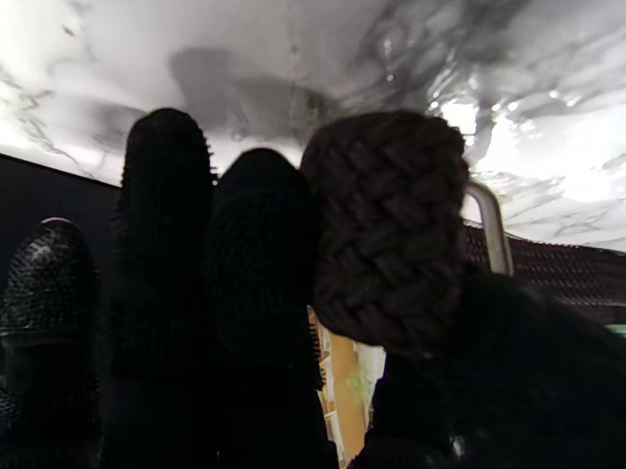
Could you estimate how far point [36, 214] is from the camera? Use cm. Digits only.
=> 13.0
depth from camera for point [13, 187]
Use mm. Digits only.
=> 125
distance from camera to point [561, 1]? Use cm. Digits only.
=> 7.7
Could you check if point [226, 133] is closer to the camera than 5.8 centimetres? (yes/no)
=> no
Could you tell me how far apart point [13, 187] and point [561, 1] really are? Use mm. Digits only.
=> 144
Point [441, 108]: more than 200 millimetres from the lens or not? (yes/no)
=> no
